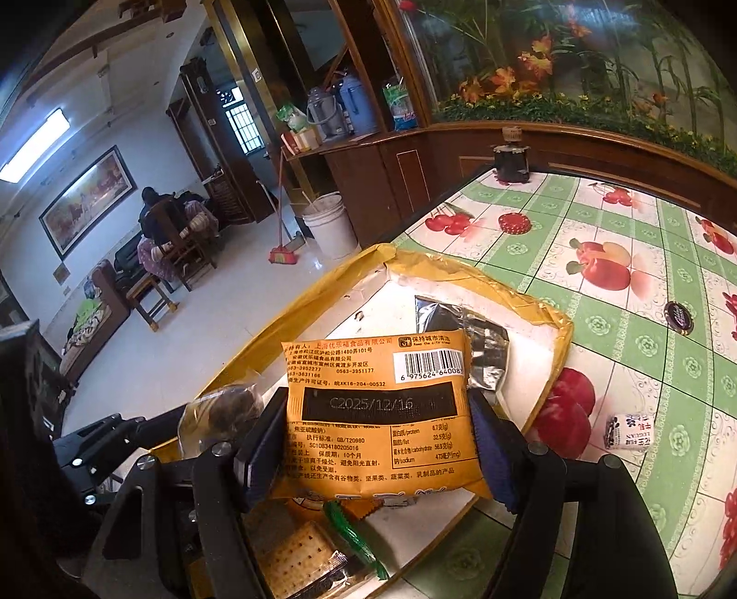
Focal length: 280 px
Q: What distance is the orange snack packet located at (375, 414) from the camera at?
A: The distance between the lens and the orange snack packet located at (375, 414) is 0.104 meters.
Q: Give me the range from the camera to the point at (318, 168).
A: The depth of the point at (318, 168) is 1.767 meters.
Q: Could you figure out which of the silver foil packet located at (489, 355) and the point at (492, 220) is farther away?
A: Of the silver foil packet located at (489, 355) and the point at (492, 220), the one farther from the camera is the point at (492, 220).
Q: Looking at this photo, what's the depth of the point at (427, 222)?
A: The distance from the camera to the point at (427, 222) is 0.335 meters.
Q: Identify the one closer to the camera: the point at (504, 366) or the point at (297, 545).
A: Between the point at (504, 366) and the point at (297, 545), the one that comes first in depth is the point at (297, 545).
Q: How far back from the point at (361, 425) is the point at (392, 315) along the optical axis?
A: From the viewpoint, the point at (392, 315) is farther than the point at (361, 425) by approximately 0.147 meters.
Q: If I drew a straight line from the orange snack packet located at (375, 414) to the silver foil packet located at (489, 355), how long would it be?
A: The orange snack packet located at (375, 414) and the silver foil packet located at (489, 355) sit about 0.090 meters from each other.
